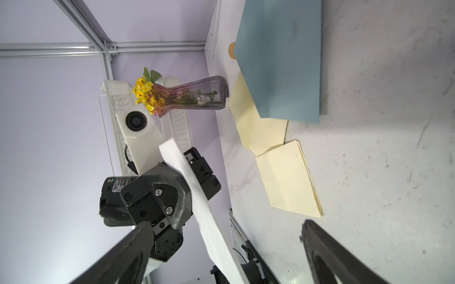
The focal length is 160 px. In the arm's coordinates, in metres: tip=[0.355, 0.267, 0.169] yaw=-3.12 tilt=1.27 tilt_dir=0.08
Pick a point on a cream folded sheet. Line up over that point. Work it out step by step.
Cream folded sheet: at (288, 176)
Going straight down, the gripper lands at: (399, 175)
Offset right in the image ≈ -0.110 m
Offset up in the image ≈ -0.096 m
Image right, in the arm's axes = (cos(yaw), sin(yaw)) = (cos(-3.12), sin(-3.12)) = (-1.000, -0.022)
Image up, in the arm's axes = (-sin(yaw), cos(yaw)) = (0.022, -1.000)
Move = offset right × image right + offset up × image up = -0.110 × (-1.000, -0.022) + (-0.096) × (0.022, -1.000) = (0.108, 0.098) m
Goal = tip + move = (0.355, 0.267) + (0.108, 0.098) = (0.463, 0.365) m
Length of the move = √(0.108² + 0.098²) = 0.146 m
Lined up already (within 0.02 m)? 0.146 ≥ 0.02, so no
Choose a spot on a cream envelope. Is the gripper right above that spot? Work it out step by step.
Cream envelope: at (256, 125)
Going straight down, the gripper lands at: (399, 175)
Offset right in the image ≈ -0.233 m
Offset up in the image ≈ -0.062 m, ignoring height (the point only appears above the landing spot because of the viewpoint)
Image right, in the arm's axes = (cos(yaw), sin(yaw)) = (cos(-3.12), sin(-3.12)) = (-1.000, -0.022)
Image up, in the arm's axes = (-sin(yaw), cos(yaw)) = (0.022, -1.000)
Move = offset right × image right + offset up × image up = -0.233 × (-1.000, -0.022) + (-0.062) × (0.022, -1.000) = (0.232, 0.067) m
Goal = tip + move = (0.355, 0.267) + (0.232, 0.067) = (0.587, 0.334) m
Length of the move = √(0.232² + 0.067²) = 0.241 m
Lined up (within 0.02 m)? 0.241 ≥ 0.02, so no
